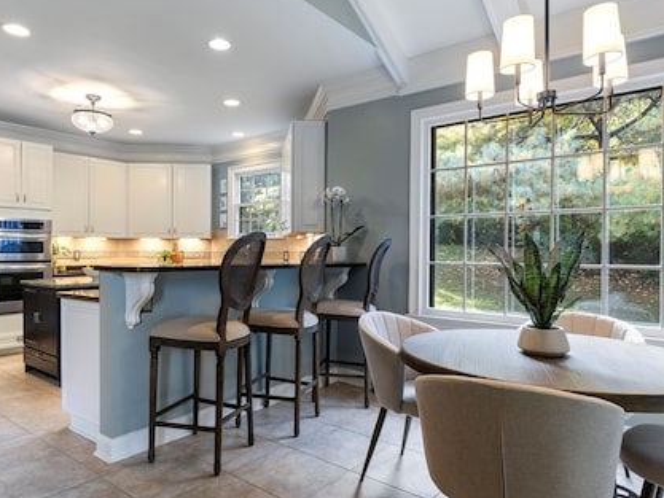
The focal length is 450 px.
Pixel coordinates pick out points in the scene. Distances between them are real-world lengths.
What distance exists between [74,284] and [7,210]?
186 cm

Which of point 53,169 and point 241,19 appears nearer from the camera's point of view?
point 241,19

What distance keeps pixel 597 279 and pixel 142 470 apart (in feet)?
10.2

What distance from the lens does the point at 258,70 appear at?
382 centimetres

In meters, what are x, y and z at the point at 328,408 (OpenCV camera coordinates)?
(-0.04, 1.18, 3.37)

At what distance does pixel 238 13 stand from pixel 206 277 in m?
1.74

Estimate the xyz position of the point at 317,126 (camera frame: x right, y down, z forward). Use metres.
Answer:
(-0.16, -1.21, 4.50)

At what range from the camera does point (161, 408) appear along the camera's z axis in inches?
104

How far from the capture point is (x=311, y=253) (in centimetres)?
291

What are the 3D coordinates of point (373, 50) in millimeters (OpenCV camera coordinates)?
(303, -1549, 3581)

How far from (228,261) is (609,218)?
258 cm

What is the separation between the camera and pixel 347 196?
4.31m

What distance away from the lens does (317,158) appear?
14.7 ft

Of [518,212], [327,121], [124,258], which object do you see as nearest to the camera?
[518,212]

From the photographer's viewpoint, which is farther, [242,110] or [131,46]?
[242,110]

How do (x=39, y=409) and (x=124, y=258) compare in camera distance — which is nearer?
(x=39, y=409)

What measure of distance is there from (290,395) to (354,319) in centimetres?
85

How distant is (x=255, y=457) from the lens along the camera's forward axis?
2.52 meters

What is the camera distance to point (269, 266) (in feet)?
9.81

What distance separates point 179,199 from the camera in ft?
20.8

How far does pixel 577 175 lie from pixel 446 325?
1.44 metres

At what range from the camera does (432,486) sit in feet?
7.62

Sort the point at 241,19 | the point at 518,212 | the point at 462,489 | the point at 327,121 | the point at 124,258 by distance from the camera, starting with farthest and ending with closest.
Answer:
the point at 124,258 > the point at 327,121 > the point at 518,212 > the point at 241,19 > the point at 462,489
